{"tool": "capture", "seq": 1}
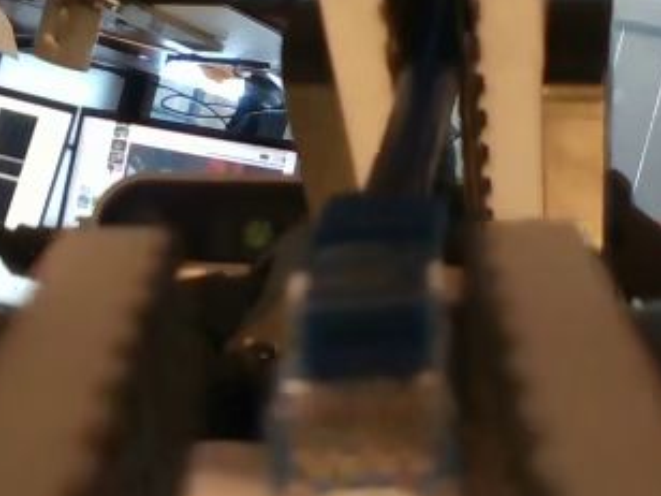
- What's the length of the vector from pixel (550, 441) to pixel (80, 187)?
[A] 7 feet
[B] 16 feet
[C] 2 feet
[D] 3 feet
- A
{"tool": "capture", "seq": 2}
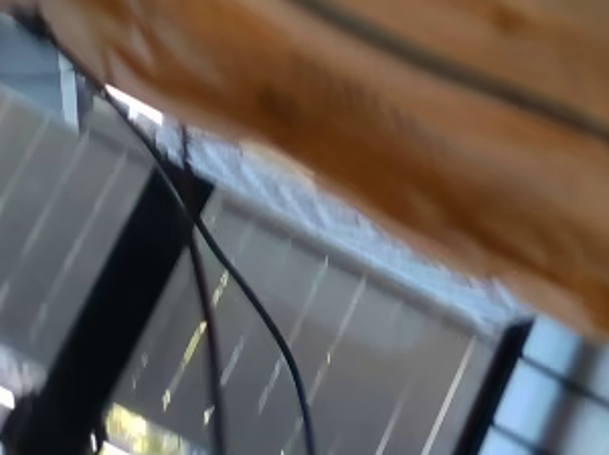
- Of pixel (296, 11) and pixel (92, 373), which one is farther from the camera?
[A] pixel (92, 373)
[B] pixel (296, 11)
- A
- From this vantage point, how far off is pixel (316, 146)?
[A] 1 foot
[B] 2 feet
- B
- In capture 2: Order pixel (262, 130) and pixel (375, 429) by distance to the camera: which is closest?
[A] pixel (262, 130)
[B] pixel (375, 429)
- A
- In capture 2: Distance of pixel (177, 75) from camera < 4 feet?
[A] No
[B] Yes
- B
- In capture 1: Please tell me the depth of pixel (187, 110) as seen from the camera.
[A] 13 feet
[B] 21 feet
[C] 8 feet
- C
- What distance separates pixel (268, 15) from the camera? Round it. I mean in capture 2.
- 2 feet.
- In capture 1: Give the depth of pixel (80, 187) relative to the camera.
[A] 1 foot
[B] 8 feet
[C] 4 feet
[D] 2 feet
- B
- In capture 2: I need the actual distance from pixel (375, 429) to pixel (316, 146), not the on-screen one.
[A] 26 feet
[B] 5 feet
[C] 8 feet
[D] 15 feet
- C
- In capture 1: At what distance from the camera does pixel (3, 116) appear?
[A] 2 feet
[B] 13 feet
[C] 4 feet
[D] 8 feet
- D
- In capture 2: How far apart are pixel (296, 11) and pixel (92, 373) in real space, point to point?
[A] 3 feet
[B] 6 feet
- B
